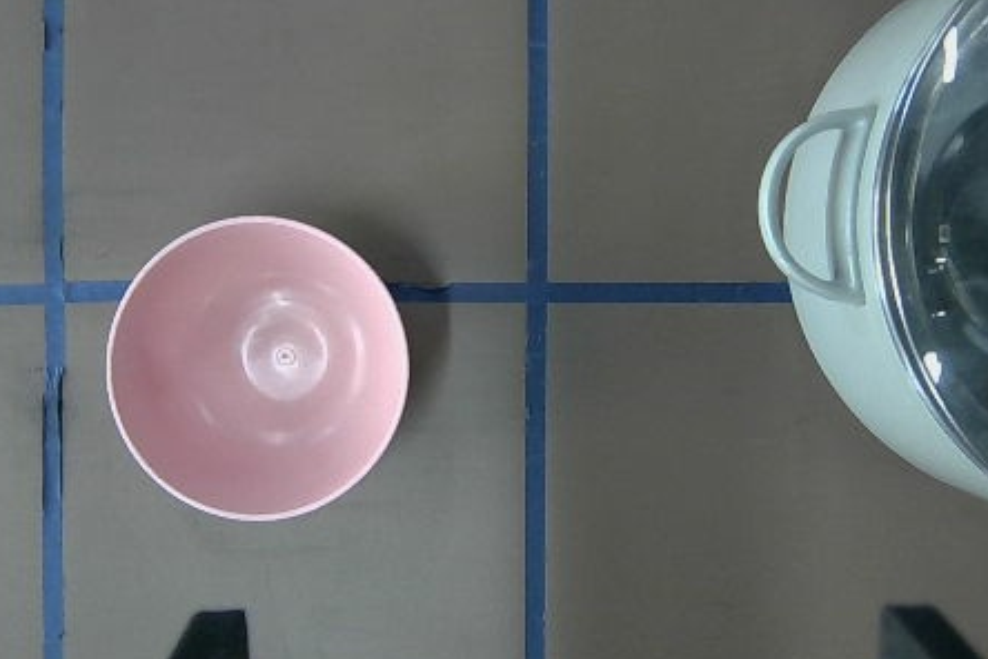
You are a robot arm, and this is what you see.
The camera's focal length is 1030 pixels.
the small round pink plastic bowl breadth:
5.3 in
